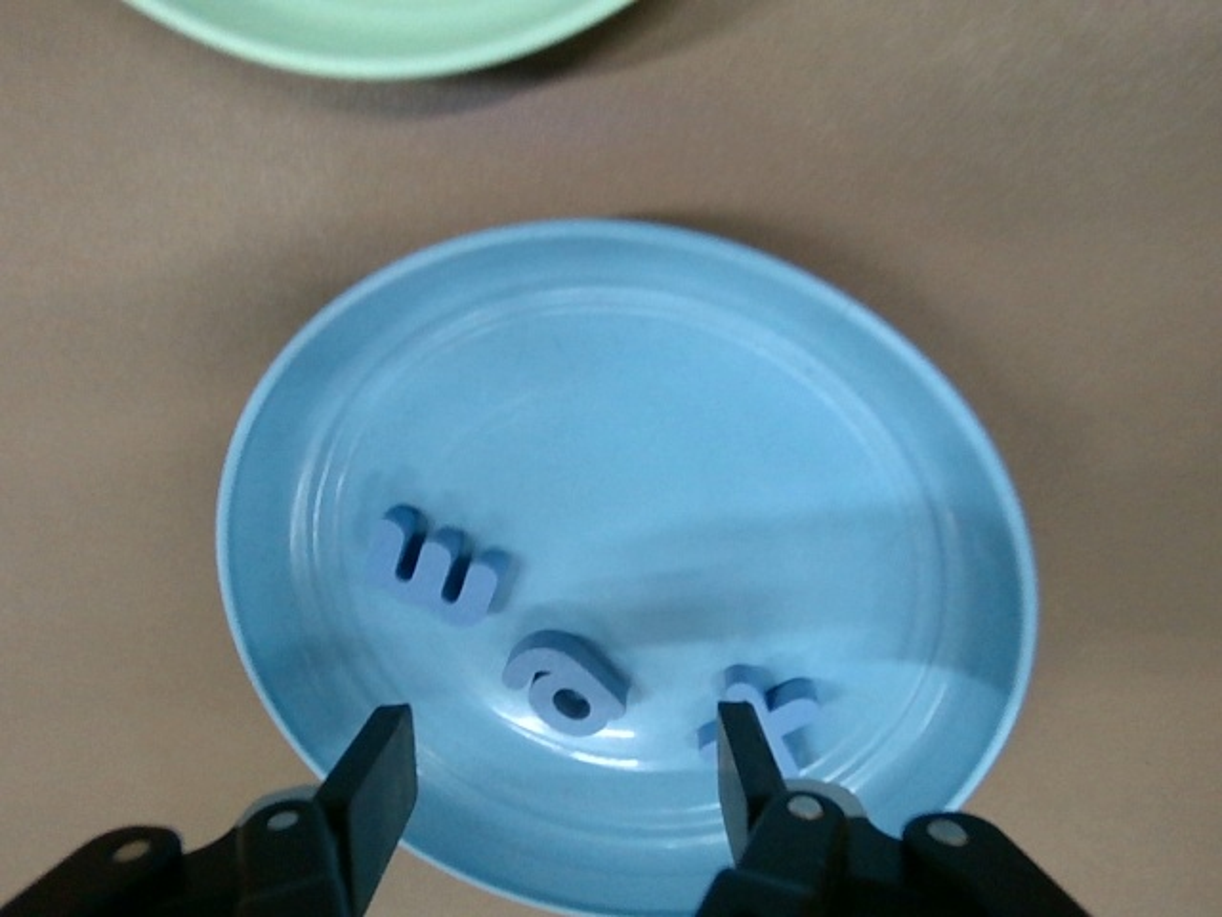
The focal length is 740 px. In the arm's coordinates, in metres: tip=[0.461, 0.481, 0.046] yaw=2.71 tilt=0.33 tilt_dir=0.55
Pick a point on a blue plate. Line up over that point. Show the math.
Blue plate: pixel (669, 421)
Spot straight below the gripper: (602, 623)
Offset right in the image ≈ 0.018 m
Offset up in the image ≈ 0.059 m
Image right, in the arm's axes = (cos(yaw), sin(yaw)) = (cos(2.71), sin(2.71)) = (-0.908, 0.418)
Image up, in the arm's axes = (-sin(yaw), cos(yaw)) = (-0.418, -0.908)
Move = offset right × image right + offset up × image up = 0.018 × (-0.908, 0.418) + 0.059 × (-0.418, -0.908) = (-0.041, -0.046) m
Target = tip + move = (0.461, 0.481) + (-0.041, -0.046) = (0.420, 0.435) m
Distance to move = √((-0.041)² + (-0.046)²) = 0.062 m
Lined up to begin with (within 0.02 m)? 0.062 ≥ 0.02, so no
